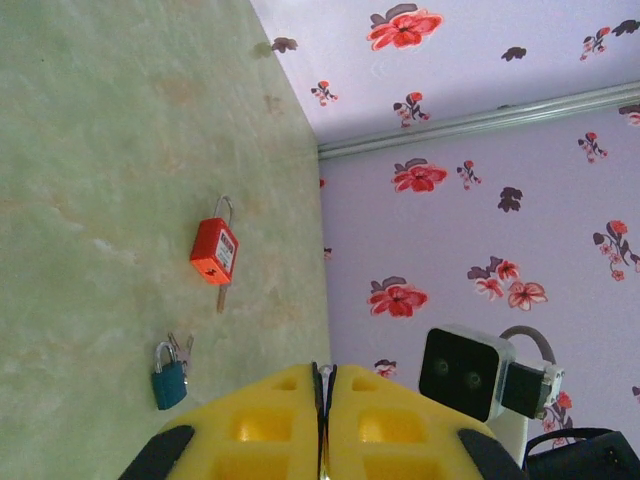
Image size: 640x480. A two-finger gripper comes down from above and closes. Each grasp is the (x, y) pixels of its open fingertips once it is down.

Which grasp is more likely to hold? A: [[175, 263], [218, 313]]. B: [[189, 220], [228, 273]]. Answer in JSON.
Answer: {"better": "B", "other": "misses"}

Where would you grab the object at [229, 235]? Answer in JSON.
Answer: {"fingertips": [[194, 286], [212, 208]]}

